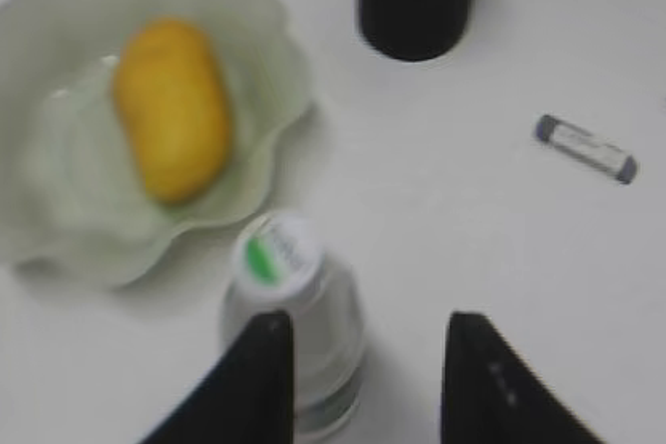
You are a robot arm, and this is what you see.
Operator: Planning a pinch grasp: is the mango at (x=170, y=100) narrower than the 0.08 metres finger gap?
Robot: yes
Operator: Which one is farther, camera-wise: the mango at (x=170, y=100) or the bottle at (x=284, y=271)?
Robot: The mango, by depth.
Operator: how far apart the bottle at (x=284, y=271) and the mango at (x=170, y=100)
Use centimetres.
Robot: approx 20.7 centimetres
